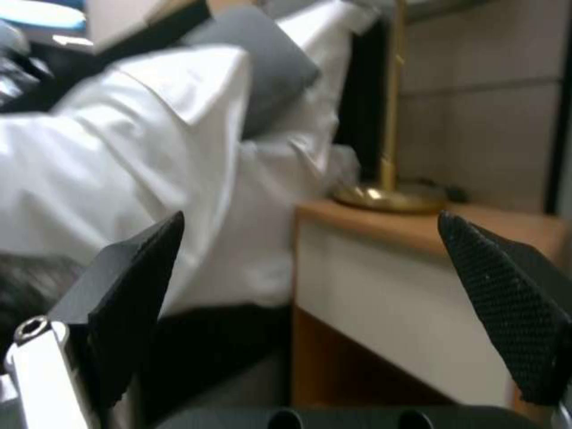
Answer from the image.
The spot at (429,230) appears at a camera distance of 0.44 m.
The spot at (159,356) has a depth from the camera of 0.46 m.
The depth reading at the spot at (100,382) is 0.07 m.
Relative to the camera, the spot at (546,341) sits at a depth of 0.07 m.
